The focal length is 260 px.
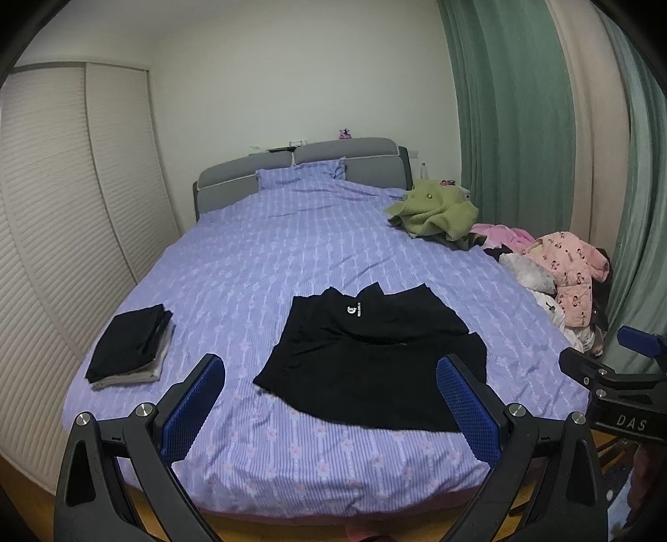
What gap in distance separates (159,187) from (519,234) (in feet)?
10.170

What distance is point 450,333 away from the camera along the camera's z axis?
1.949 feet

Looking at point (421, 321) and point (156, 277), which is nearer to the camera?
point (421, 321)

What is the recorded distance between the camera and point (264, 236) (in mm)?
1252

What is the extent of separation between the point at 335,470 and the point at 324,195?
154.3 cm

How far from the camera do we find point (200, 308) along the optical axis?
816 millimetres

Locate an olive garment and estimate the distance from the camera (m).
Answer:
[434, 211], 1.010 m

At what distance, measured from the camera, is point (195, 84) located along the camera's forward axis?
1612mm

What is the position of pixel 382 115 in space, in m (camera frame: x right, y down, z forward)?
(0.462, -1.483, 1.889)

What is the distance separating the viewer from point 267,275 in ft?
3.068

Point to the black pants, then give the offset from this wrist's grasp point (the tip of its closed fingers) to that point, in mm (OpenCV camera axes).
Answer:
(371,359), offset (96, 142, 440)

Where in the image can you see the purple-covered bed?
(334, 471)

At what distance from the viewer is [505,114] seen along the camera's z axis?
1.175 meters

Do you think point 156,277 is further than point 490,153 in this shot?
No

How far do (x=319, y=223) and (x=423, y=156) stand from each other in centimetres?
148.7

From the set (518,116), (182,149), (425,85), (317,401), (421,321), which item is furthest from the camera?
(182,149)

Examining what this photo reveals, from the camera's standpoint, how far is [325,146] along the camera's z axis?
1910 millimetres

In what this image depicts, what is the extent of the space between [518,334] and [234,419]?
2.458ft

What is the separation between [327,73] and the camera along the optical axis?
66.47 inches

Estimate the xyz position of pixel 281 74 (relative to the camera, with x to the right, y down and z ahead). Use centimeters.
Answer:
(-43.1, -184.1, 168.2)
